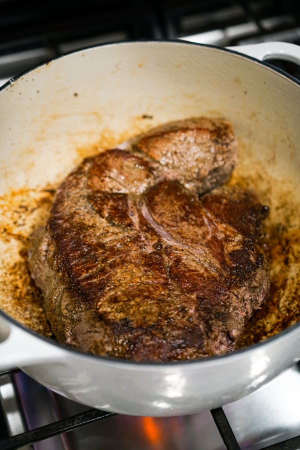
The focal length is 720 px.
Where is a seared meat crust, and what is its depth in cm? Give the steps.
Location: (151, 253)
Opposite edges: (57, 339), (233, 163)
Apparent span = sqrt((233 - 57)^2 + (339 - 163)^2) = 249 px
Actual span ≈ 19.0 cm
Depth = focal length * actual span / apparent span = 720 * 19.0 / 249 = 54.9 cm
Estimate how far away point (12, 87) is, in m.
0.597
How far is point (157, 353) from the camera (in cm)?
48.8
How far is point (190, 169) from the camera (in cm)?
61.8
